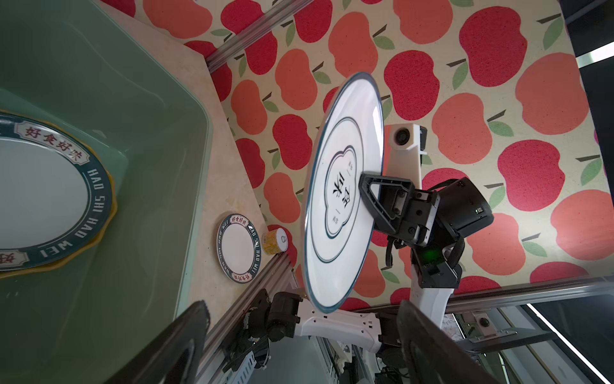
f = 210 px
### Fingertips to the held plate at <339, 199>, what's the distance? Measure in millimetres.
103 mm

